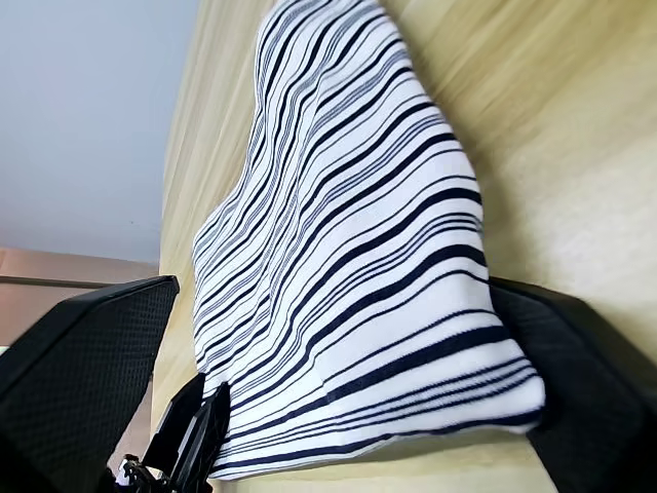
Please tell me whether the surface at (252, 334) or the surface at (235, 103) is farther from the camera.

The surface at (235, 103)

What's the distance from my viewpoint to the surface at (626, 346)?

51 millimeters

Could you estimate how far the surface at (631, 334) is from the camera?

61 millimeters

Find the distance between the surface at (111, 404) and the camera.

68 millimeters

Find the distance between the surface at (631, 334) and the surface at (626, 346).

14 millimeters

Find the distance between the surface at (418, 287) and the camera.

75 millimeters

